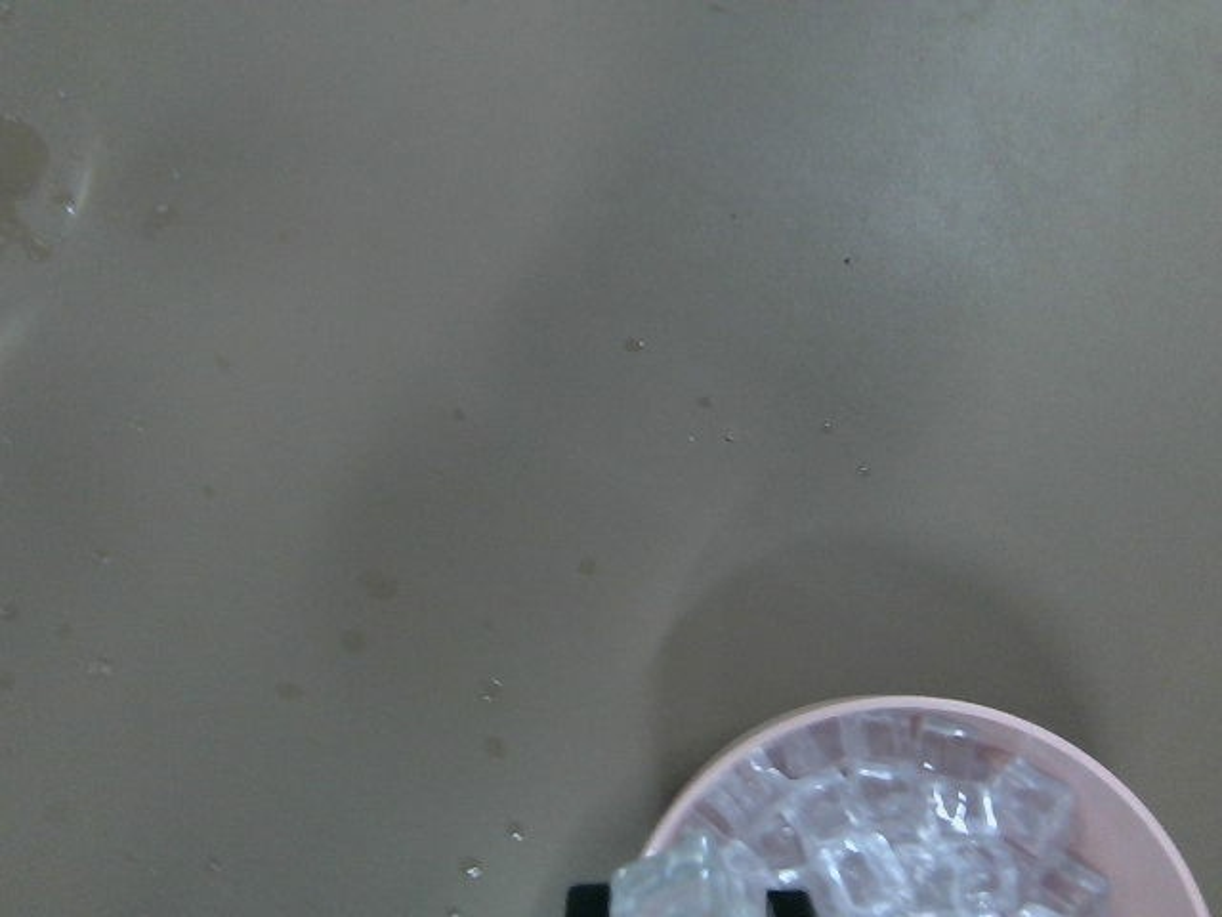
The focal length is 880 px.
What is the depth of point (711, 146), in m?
0.397
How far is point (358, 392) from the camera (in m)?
0.397
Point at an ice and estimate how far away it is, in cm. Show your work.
Position in the image: (1033, 803)
Endpoints: (991, 785), (1070, 832)
Size in pixels = √((1070 - 991)² + (832 - 785)²) = 92 px
Real size ≈ 3.3 cm
Depth = focal length × real size / size in pixels = 880 × 3.3 / 92 = 31.6 cm
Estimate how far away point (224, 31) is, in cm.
40.8
